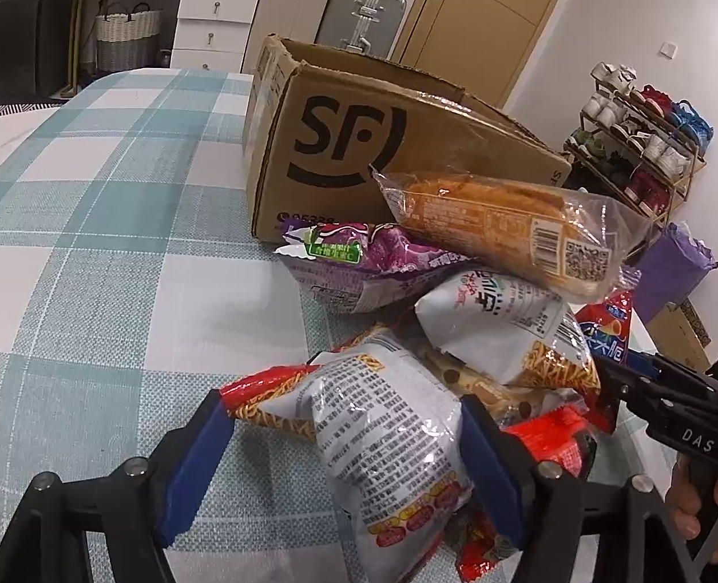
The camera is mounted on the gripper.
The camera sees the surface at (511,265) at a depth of 166 millimeters.
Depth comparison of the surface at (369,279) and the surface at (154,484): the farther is the surface at (369,279).
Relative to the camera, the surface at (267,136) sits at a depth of 196 millimeters.
